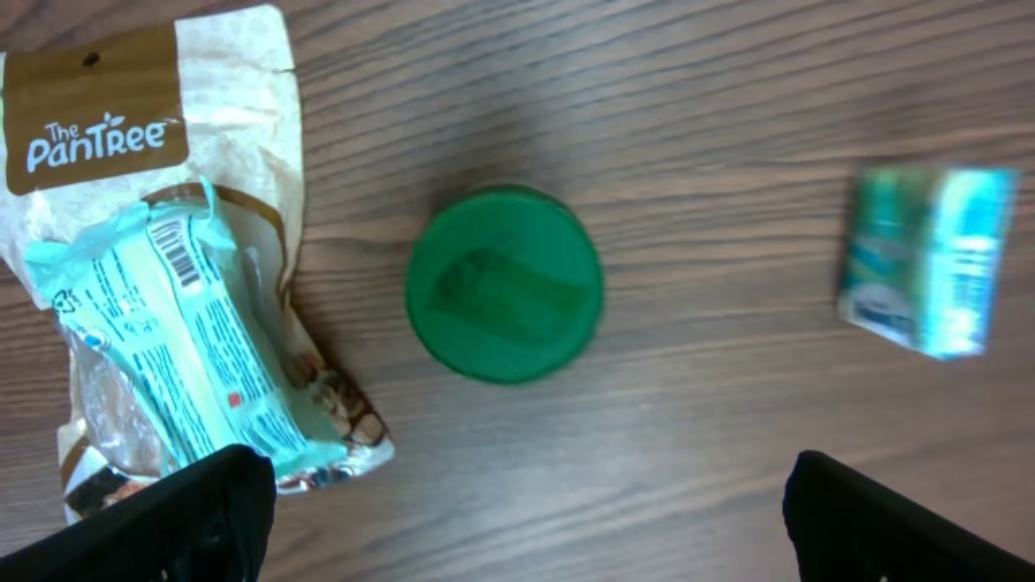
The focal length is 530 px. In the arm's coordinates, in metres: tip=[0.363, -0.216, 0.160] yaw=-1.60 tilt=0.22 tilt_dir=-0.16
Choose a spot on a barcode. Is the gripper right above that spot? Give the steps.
Barcode: pixel (167, 233)
Spot straight below the gripper: (509, 336)
Offset right in the picture ≈ -0.125 m
Offset up in the picture ≈ 0.029 m
Picture right, in the arm's axes = (cos(yaw), sin(yaw)) = (cos(-1.60), sin(-1.60)) = (-0.029, -1.000)
Picture up, in the arm's axes = (-sin(yaw), cos(yaw)) = (1.000, -0.029)
Move = offset right × picture right + offset up × picture up = -0.125 × (-0.029, -1.000) + 0.029 × (1.000, -0.029) = (0.033, 0.124) m
Goal = tip + move = (0.363, -0.216) + (0.033, 0.124) = (0.396, -0.092) m
Distance to move = √(0.033² + 0.124²) = 0.128 m
Lined up (within 0.02 m)? 0.128 ≥ 0.02, so no
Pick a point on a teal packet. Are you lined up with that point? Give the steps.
Teal packet: pixel (932, 210)
Spot straight below the gripper: (509, 336)
Offset right in the picture ≈ 0.165 m
Offset up in the picture ≈ 0.039 m
Picture right, in the arm's axes = (cos(yaw), sin(yaw)) = (cos(-1.60), sin(-1.60)) = (-0.029, -1.000)
Picture up, in the arm's axes = (-sin(yaw), cos(yaw)) = (1.000, -0.029)
Move = offset right × picture right + offset up × picture up = 0.165 × (-0.029, -1.000) + 0.039 × (1.000, -0.029) = (0.034, -0.166) m
Goal = tip + move = (0.363, -0.216) + (0.034, -0.166) = (0.397, -0.382) m
Distance to move = √(0.034² + (-0.166)²) = 0.169 m
Lined up (within 0.02 m)? 0.169 ≥ 0.02, so no
